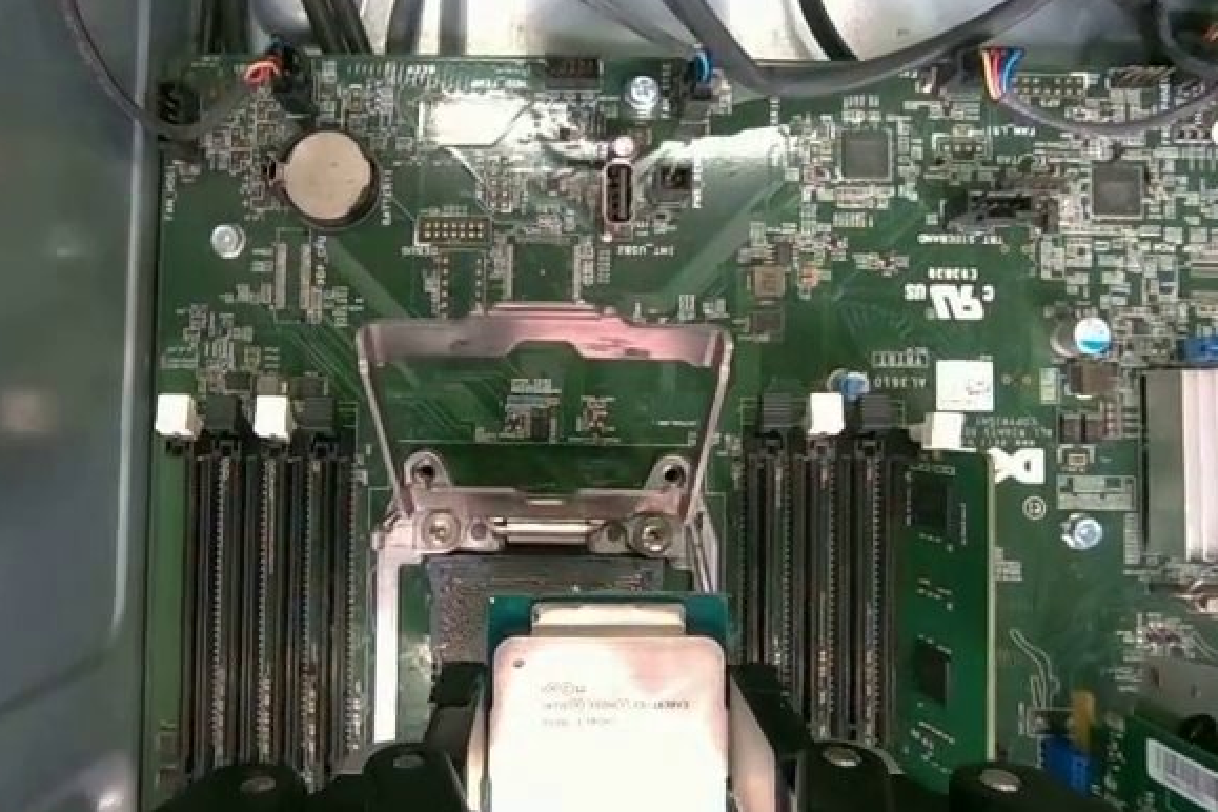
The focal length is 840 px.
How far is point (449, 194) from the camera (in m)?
0.191
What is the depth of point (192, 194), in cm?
19.1
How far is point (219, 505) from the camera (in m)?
0.185
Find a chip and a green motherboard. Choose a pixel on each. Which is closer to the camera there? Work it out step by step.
Chip: at (1120, 181), depth ≈ 19.0 cm
Green motherboard: at (947, 560), depth ≈ 16.6 cm
Compare the depths: 16.6 < 19.0
Closer: green motherboard
